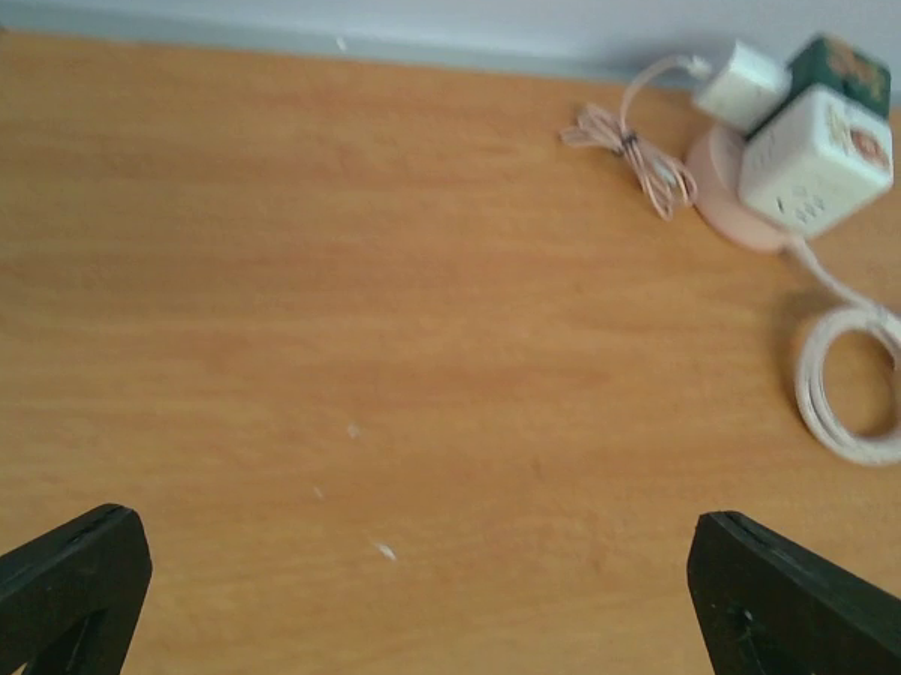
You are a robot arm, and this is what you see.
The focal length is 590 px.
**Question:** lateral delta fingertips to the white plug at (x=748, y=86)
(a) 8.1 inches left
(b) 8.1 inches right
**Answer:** b

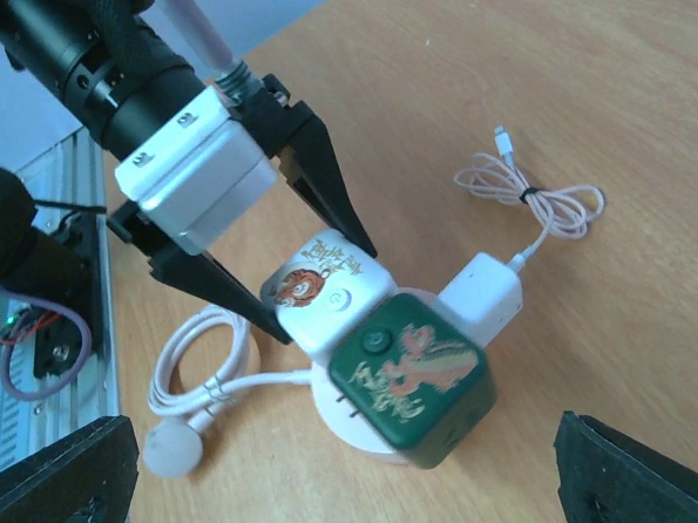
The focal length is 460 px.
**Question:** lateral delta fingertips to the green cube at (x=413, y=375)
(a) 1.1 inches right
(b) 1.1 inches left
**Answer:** a

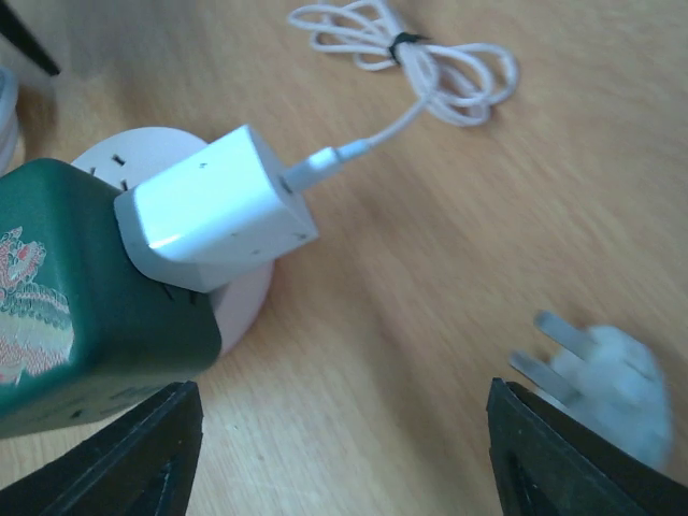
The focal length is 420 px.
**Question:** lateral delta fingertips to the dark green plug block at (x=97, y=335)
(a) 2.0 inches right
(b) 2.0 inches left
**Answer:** b

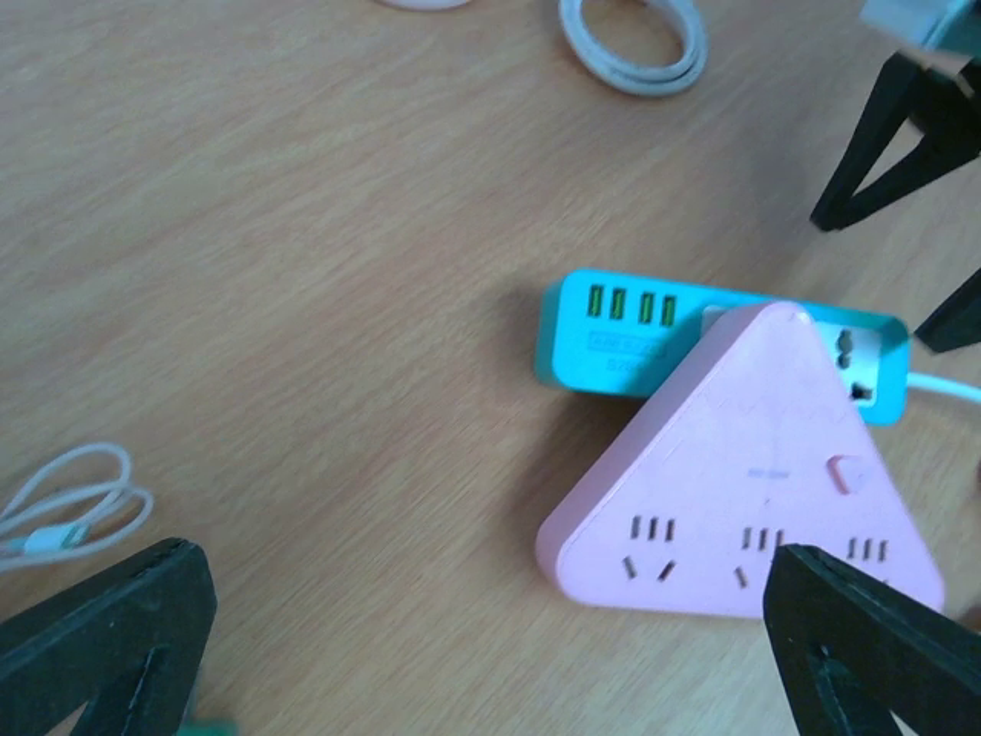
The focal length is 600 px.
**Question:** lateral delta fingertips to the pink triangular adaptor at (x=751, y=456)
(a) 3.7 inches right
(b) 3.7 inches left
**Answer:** a

